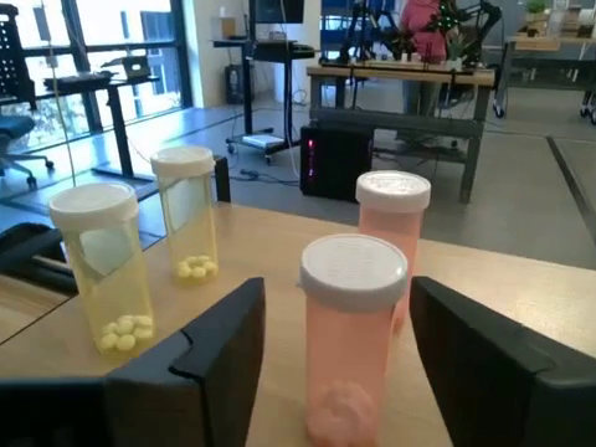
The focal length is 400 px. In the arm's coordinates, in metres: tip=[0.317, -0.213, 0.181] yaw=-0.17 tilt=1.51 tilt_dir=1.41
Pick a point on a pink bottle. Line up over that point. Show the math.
Pink bottle: pixel (353, 335)
Where the gripper would land: (345, 291)
Gap right in the image ~ 0.002 m
Gap up in the image ~ -0.015 m
Image right, in the arm's axes = (cos(yaw), sin(yaw)) = (cos(-0.17), sin(-0.17)) = (0.986, -0.169)
Image up, in the arm's axes = (-sin(yaw), cos(yaw)) = (0.169, 0.986)
Move = gap right * image right + gap up * image up = 0.002 * (0.986, -0.169) + (-0.015) * (0.169, 0.986) = (-0.001, -0.015) m
New position = tip + move = (0.317, -0.213) + (-0.001, -0.015) = (0.316, -0.228) m
Distance to move = sqrt((-0.001)**2 + (-0.015)**2) = 0.015 m
Lined up already (within 0.02 m)? 0.015 < 0.02, so yes
